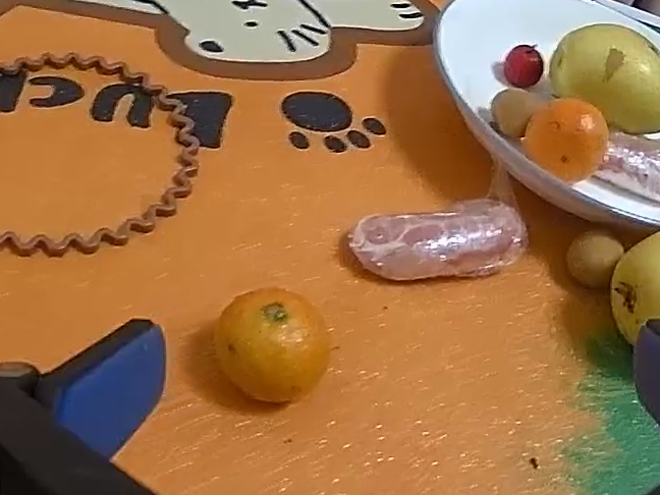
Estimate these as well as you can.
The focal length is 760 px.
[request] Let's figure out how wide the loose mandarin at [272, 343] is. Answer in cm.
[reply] 4.0 cm.
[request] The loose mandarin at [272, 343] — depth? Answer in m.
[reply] 0.239 m.
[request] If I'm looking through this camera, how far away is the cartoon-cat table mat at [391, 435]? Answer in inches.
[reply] 10.2 in.
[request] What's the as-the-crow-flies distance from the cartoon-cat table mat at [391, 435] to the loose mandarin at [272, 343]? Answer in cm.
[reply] 5.9 cm.
